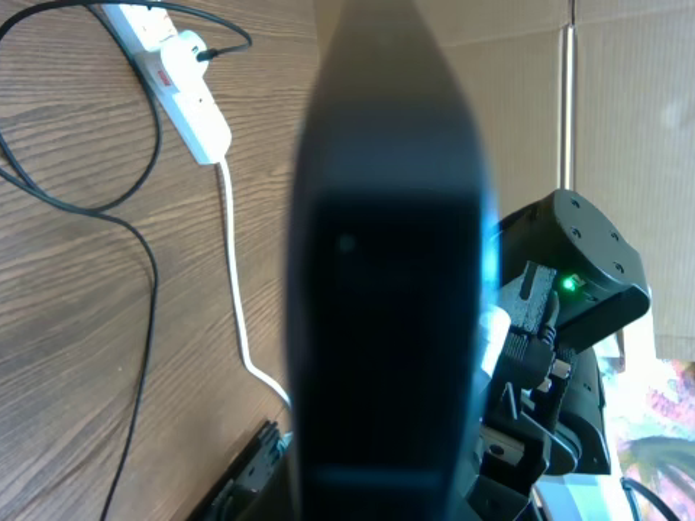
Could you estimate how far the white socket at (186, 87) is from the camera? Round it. 50 cm.
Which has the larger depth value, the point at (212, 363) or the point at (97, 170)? The point at (212, 363).
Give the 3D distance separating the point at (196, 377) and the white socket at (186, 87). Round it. 34 cm.
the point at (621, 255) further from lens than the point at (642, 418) No.
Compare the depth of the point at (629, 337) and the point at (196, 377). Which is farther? The point at (629, 337).
